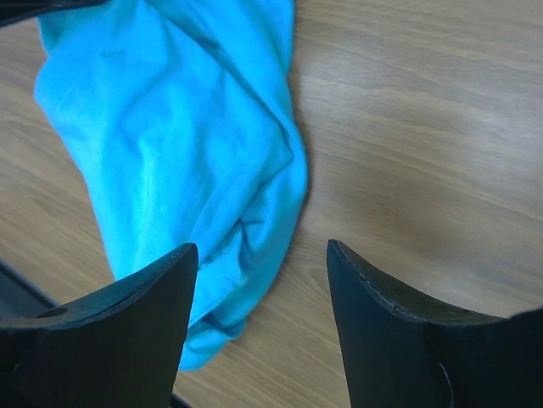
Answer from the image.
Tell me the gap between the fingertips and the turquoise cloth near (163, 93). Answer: About 11.3 centimeters
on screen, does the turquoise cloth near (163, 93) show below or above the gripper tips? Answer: Above
